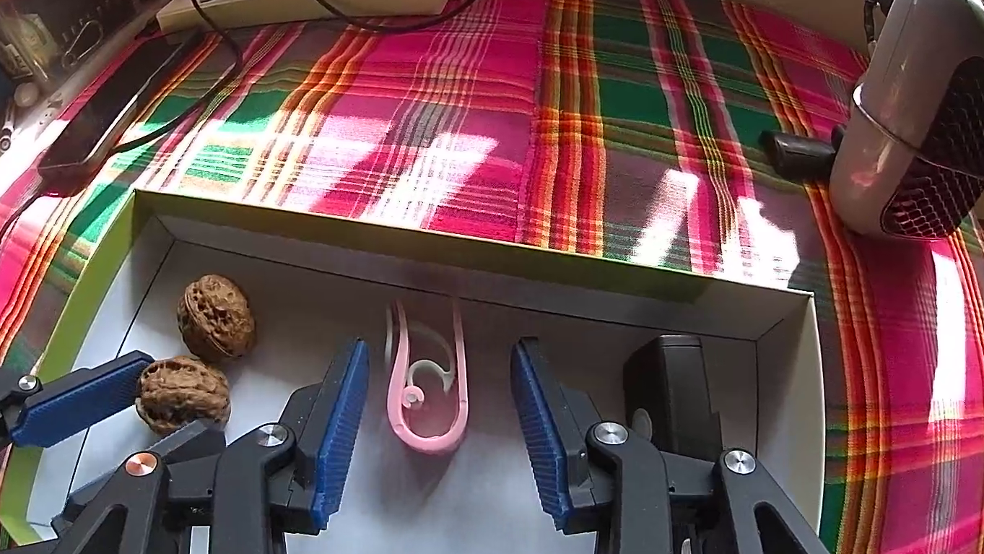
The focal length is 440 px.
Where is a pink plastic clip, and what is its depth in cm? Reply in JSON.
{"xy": [428, 420], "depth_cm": 12.4}
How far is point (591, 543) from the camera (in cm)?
9.9
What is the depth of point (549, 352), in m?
0.133
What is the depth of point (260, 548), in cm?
4.9
